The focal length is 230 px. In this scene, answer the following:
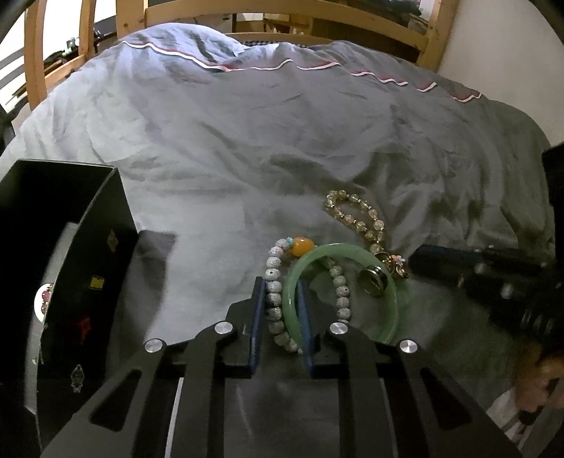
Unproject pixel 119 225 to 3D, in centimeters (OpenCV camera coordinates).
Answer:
(-10.0, -0.3, 11.4)

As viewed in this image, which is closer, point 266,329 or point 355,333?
point 355,333

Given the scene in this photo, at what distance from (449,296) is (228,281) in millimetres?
158

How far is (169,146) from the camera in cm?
17.3

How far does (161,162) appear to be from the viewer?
6.40 inches

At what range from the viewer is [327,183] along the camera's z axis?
179mm

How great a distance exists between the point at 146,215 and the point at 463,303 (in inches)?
9.98

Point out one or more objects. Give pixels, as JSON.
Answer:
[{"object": "white bead bracelet", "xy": [273, 304]}, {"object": "green bangle", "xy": [391, 311]}, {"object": "small ring", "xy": [375, 280]}, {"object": "gold crystal bracelet", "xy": [358, 212]}, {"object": "black box", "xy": [64, 245]}]

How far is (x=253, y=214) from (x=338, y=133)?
13.1 cm

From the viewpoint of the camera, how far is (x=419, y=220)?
0.168 metres

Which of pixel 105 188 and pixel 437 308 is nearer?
pixel 105 188

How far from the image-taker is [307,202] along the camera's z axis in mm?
169

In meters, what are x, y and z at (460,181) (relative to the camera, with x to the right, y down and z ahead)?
(0.210, -0.057, 0.202)

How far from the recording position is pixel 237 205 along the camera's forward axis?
15.8 centimetres

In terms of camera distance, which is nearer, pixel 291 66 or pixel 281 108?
pixel 281 108

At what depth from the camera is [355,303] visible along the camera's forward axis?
0.130 m

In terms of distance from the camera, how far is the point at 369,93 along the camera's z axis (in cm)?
28.1

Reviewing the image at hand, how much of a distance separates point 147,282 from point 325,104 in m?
0.262
